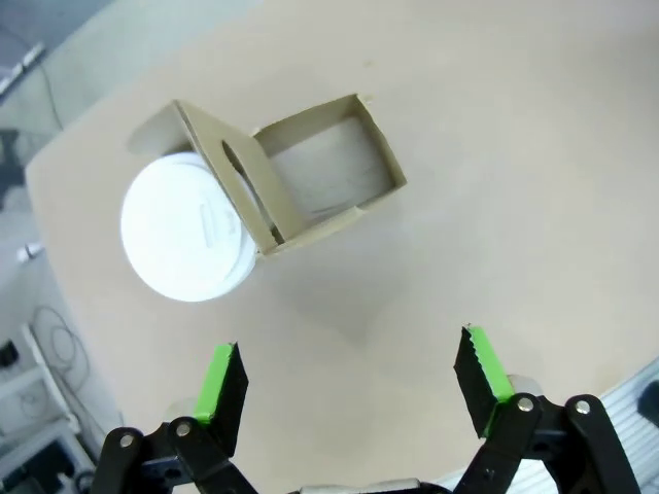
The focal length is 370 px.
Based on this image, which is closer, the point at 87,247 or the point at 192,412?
the point at 192,412

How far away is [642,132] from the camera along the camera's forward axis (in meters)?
0.331

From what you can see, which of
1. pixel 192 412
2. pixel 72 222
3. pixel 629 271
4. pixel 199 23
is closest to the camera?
pixel 192 412

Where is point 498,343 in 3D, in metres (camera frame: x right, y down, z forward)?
(0.185, 0.099, 0.372)

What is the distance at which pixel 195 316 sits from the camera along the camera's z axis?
1.292 ft

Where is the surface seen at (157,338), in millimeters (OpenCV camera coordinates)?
(-203, 101, 401)

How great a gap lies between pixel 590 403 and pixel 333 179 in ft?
1.041

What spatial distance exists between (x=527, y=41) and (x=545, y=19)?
0.050m

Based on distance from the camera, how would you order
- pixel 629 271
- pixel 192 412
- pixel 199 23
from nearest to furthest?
pixel 192 412 → pixel 629 271 → pixel 199 23

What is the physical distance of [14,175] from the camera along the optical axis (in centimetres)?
139.3

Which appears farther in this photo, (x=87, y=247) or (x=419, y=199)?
(x=87, y=247)

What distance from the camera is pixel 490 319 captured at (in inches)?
14.56

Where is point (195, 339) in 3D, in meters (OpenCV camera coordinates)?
(-0.151, 0.098, 0.396)

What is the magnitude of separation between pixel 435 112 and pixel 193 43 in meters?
0.283

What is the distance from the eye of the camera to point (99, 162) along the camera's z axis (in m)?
0.387

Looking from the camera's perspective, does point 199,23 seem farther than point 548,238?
Yes

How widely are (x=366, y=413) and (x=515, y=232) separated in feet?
0.837

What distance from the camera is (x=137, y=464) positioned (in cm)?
7.8

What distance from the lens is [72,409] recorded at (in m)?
1.502

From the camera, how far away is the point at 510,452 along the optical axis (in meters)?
0.070

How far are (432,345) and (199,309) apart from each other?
25.6 cm

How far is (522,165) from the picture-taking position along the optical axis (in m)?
0.351

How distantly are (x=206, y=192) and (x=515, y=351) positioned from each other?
355mm
